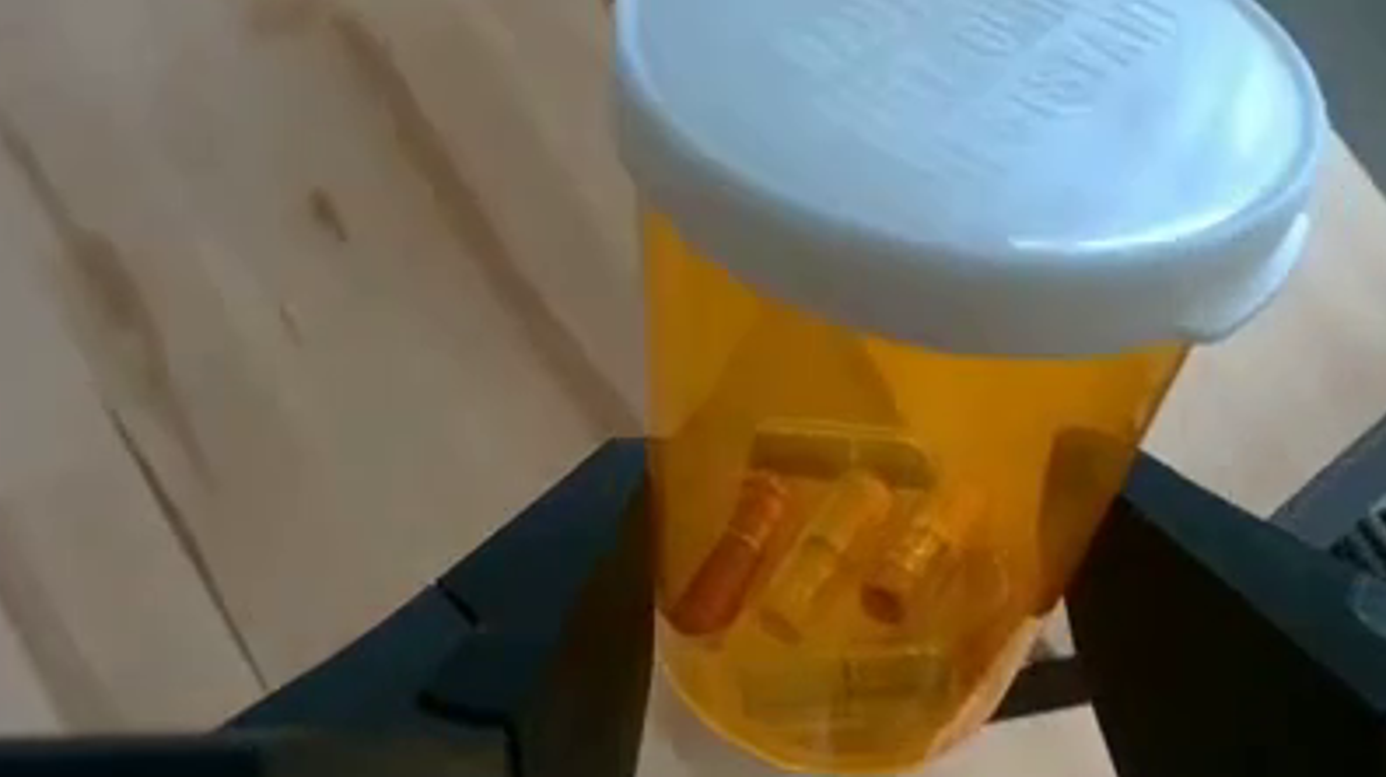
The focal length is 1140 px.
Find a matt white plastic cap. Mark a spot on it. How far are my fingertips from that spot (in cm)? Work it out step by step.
Where the fingertips would meet: at (889, 496), depth ~ 10.9 cm
Matt white plastic cap: at (974, 120), depth ~ 6.5 cm
Forward = object depth - fingertip depth = 6.5 - 10.9 = -4.4 cm
Right of the fingertips ~ 0.1 cm
Down from the fingertips ~ -2.9 cm
Total distance = sqrt(forward**2 + right**2 + down**2) = sqrt((-4.4)**2 + 0.1**2 + (-2.9)**2) = 5.3 cm
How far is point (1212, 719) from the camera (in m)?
0.076
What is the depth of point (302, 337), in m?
0.355
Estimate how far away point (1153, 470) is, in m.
0.095
